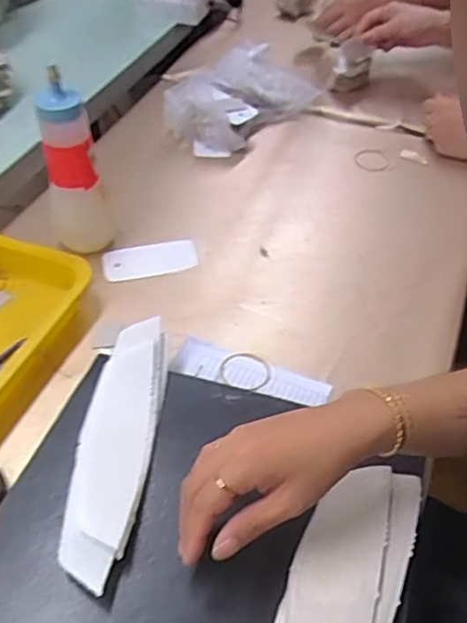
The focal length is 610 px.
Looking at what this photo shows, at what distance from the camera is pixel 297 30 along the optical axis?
3.425 feet

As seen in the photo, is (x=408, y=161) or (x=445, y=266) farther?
(x=408, y=161)

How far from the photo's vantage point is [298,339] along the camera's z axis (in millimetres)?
613

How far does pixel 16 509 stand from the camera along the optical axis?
1.542 feet

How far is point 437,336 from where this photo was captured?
62.0 centimetres

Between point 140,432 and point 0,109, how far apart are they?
553 mm

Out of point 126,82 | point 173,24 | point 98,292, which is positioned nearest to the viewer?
point 98,292

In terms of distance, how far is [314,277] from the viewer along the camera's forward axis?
2.222ft

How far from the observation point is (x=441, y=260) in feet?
2.230

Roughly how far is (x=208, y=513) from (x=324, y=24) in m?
0.844

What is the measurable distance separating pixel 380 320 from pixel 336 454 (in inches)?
9.95

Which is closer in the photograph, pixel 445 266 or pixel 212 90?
pixel 445 266

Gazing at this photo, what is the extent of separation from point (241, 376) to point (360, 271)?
0.197 meters

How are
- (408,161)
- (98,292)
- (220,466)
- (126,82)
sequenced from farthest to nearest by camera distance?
(126,82) > (408,161) > (98,292) > (220,466)

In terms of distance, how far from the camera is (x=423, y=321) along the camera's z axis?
624mm

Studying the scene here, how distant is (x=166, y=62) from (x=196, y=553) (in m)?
0.863

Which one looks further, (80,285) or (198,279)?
(198,279)

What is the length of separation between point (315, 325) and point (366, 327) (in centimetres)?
5.2

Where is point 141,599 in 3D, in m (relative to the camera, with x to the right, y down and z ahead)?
(-0.063, 0.198, 0.425)

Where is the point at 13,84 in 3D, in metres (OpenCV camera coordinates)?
(-0.310, -0.321, 0.870)

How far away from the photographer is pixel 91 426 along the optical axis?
0.505m

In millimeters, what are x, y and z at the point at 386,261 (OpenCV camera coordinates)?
(172, -56, 686)

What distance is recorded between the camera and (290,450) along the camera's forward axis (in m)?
0.391
